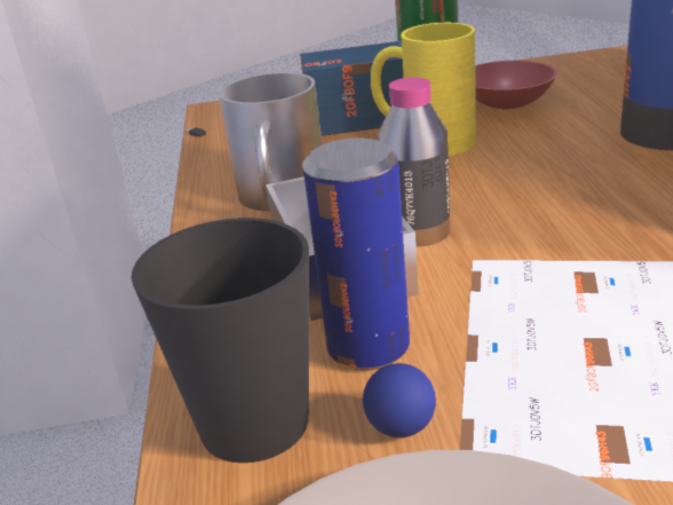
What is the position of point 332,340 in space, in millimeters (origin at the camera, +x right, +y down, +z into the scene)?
(-2, 54, 470)

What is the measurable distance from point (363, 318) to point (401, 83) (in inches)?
7.96

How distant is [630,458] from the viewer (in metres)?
0.389

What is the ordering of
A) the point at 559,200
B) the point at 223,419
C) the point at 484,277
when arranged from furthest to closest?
1. the point at 559,200
2. the point at 484,277
3. the point at 223,419

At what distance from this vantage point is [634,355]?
1.506ft

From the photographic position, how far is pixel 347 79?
79.9cm

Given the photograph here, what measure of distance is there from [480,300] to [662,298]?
0.389ft

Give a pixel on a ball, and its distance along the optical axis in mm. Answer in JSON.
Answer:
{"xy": [398, 400], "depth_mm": 397}

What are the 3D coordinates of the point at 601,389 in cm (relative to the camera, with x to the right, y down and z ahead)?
(15.1, 7.8, 43.6)

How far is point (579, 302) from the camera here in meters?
0.512

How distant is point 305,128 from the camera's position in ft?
2.148

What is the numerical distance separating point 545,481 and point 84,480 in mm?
1394

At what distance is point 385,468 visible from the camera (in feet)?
1.230

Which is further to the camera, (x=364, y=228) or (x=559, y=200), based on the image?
(x=559, y=200)

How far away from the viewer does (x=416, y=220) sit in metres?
0.587

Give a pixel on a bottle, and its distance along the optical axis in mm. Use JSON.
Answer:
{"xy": [419, 158], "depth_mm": 563}

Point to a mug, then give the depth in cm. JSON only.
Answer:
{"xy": [443, 75], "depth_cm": 70.8}

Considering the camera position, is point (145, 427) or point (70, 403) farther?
point (70, 403)

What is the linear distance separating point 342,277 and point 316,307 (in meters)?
0.089

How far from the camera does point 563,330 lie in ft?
1.600
